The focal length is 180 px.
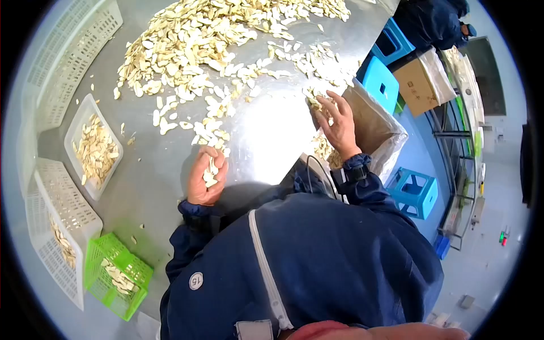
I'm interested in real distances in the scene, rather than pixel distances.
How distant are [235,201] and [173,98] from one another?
294 mm

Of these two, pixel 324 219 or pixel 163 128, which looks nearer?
pixel 324 219

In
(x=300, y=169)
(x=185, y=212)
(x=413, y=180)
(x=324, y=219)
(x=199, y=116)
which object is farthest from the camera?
(x=413, y=180)

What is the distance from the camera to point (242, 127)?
0.400 meters

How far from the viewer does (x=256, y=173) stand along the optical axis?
0.415 metres

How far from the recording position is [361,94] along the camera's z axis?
596mm

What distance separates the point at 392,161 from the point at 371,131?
0.223m

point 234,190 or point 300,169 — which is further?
point 300,169

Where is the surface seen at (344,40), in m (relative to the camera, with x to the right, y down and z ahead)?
(0.257, -0.408, 0.429)

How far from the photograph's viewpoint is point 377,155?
0.589m

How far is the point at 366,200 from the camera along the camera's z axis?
0.341m

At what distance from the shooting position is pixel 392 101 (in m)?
0.720

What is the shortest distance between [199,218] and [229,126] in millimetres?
217

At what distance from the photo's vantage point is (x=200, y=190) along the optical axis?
0.331 m

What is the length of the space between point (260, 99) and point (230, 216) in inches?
10.90

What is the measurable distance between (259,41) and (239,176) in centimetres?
35.7

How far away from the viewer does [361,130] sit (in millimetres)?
775

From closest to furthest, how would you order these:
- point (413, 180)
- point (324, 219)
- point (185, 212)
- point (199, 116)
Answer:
point (324, 219) < point (185, 212) < point (199, 116) < point (413, 180)

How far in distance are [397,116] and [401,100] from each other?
0.192m

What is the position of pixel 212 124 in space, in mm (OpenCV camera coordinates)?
(-124, -90, 380)

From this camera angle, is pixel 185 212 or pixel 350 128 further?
pixel 350 128

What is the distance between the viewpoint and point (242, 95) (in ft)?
1.281

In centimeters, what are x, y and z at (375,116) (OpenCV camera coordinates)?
(46.5, -20.6, 62.3)
